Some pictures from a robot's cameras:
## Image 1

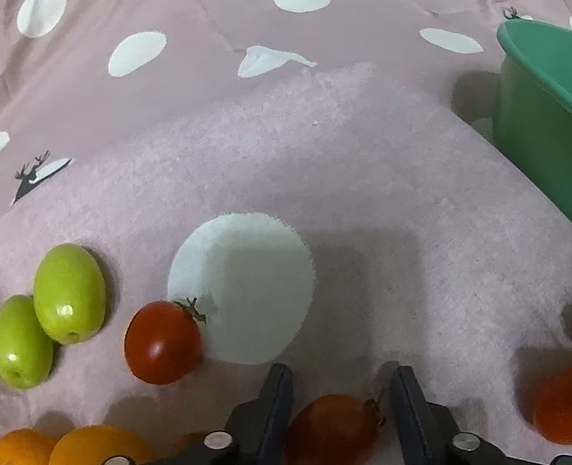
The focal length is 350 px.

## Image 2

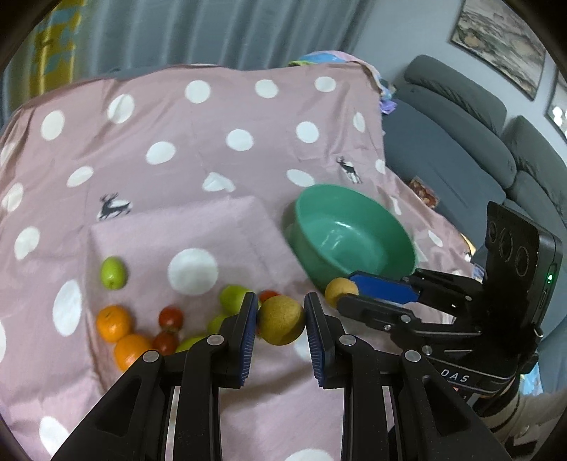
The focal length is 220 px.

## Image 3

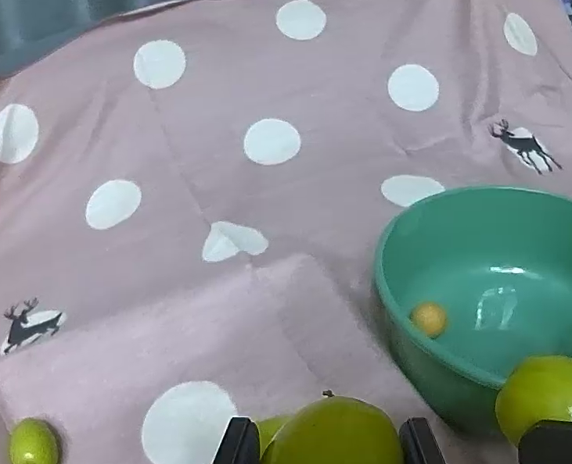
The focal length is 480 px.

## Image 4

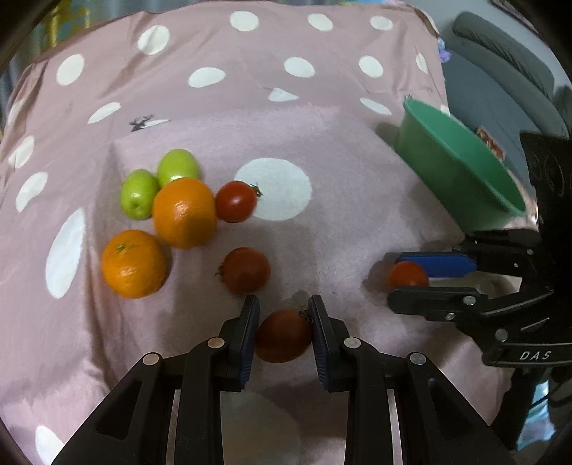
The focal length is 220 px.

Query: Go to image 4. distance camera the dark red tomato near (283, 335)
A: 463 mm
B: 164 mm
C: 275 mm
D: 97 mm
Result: D: 97 mm
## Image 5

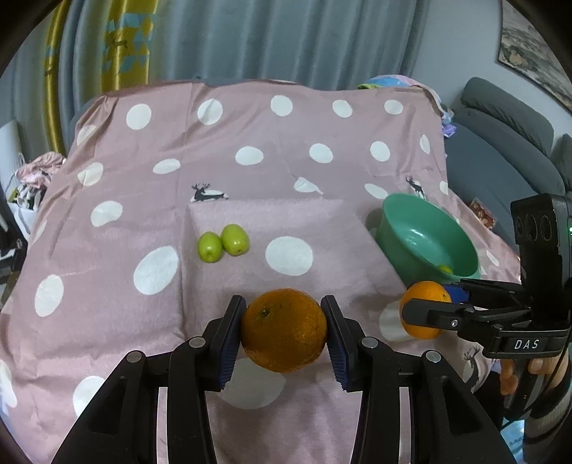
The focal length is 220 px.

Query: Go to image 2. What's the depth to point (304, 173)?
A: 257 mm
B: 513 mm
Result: B: 513 mm
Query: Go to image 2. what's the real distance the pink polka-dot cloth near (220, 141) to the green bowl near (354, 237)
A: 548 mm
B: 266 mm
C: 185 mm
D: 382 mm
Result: D: 382 mm
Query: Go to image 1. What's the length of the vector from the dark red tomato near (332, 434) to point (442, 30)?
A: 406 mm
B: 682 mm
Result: A: 406 mm
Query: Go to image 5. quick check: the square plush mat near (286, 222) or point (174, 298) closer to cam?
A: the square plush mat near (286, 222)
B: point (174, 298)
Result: B: point (174, 298)
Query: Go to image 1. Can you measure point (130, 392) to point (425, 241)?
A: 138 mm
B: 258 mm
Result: A: 138 mm
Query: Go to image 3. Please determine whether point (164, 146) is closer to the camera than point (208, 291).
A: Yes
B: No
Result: B: No
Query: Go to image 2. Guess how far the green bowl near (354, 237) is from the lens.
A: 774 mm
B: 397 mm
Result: B: 397 mm
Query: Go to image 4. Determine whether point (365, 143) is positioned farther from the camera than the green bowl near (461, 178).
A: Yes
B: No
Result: A: Yes
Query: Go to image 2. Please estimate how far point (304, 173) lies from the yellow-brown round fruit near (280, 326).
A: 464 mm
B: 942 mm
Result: A: 464 mm
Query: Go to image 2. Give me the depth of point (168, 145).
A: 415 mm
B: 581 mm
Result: A: 415 mm
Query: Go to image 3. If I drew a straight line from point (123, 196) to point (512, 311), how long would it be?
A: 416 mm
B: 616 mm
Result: A: 416 mm
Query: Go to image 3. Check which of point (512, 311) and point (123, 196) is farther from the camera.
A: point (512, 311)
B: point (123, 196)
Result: B: point (123, 196)
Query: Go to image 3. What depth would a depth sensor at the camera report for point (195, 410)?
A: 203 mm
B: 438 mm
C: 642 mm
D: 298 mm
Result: D: 298 mm
